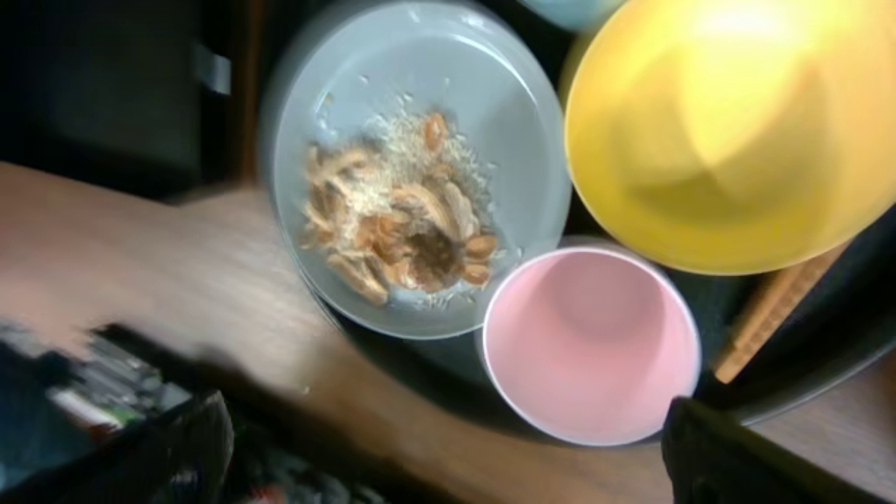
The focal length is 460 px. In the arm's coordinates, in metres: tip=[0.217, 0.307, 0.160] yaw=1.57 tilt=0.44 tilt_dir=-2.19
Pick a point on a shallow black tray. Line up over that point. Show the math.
Shallow black tray: pixel (835, 335)
Where the gripper would land: (556, 264)
Offset right in the image ≈ 0.126 m
Offset up in the image ≈ -0.021 m
Image right, in the arm's axes = (cos(yaw), sin(yaw)) = (cos(1.57), sin(1.57)) = (0.001, 1.000)
Image up, in the arm's axes = (-sin(yaw), cos(yaw)) = (-1.000, 0.001)
Move = offset right × image right + offset up × image up = 0.126 × (0.001, 1.000) + (-0.021) × (-1.000, 0.001) = (0.021, 0.126) m
Goal = tip + move = (0.217, 0.307) + (0.021, 0.126) = (0.238, 0.433) m
Length of the move = √(0.021² + 0.126²) = 0.128 m
Lined up before moving (within 0.02 m)? 0.128 ≥ 0.02, so no
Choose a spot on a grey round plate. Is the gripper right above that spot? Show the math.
Grey round plate: pixel (434, 53)
Where the gripper would land: (556, 264)
Offset right in the image ≈ -0.072 m
Offset up in the image ≈ 0.115 m
Image right, in the arm's axes = (cos(yaw), sin(yaw)) = (cos(1.57), sin(1.57)) = (0.001, 1.000)
Image up, in the arm's axes = (-sin(yaw), cos(yaw)) = (-1.000, 0.001)
Move = offset right × image right + offset up × image up = -0.072 × (0.001, 1.000) + 0.115 × (-1.000, 0.001) = (-0.115, -0.072) m
Goal = tip + move = (0.217, 0.307) + (-0.115, -0.072) = (0.102, 0.235) m
Length of the move = √((-0.115)² + (-0.072)²) = 0.136 m
Lined up (within 0.02 m)? 0.136 ≥ 0.02, so no
